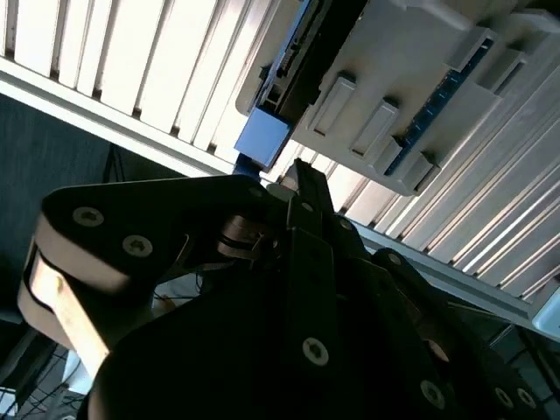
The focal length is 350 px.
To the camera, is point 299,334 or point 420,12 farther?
point 420,12

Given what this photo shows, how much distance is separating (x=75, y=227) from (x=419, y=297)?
0.098 metres

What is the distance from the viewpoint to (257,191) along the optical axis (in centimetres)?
11.4

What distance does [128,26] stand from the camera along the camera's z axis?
0.966 feet

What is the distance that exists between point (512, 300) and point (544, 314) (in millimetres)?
43

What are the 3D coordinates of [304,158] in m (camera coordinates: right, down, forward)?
(0.027, -0.050, 0.354)

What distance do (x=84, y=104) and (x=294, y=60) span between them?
262 millimetres

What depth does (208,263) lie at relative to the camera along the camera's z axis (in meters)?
0.109

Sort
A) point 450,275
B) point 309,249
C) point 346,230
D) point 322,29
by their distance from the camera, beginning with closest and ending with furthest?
point 309,249 → point 346,230 → point 322,29 → point 450,275

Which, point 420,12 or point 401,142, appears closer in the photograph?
point 420,12

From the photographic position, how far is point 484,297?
0.445m

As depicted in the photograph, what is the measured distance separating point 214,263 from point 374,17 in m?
0.259

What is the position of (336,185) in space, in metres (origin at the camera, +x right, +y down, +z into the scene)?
(0.061, -0.023, 0.369)

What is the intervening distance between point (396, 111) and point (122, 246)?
287 mm

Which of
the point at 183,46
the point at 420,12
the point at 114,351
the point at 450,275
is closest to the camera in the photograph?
the point at 114,351

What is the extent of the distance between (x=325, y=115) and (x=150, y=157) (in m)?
0.185

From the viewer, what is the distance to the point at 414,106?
1.031 feet

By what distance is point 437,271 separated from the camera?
0.435m

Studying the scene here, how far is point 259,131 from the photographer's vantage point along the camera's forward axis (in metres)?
0.179

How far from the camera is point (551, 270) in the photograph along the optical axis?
16.55 inches

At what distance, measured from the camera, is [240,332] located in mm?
69

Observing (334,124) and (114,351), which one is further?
(334,124)

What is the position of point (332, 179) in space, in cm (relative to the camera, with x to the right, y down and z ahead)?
(5.6, -3.0, 36.6)
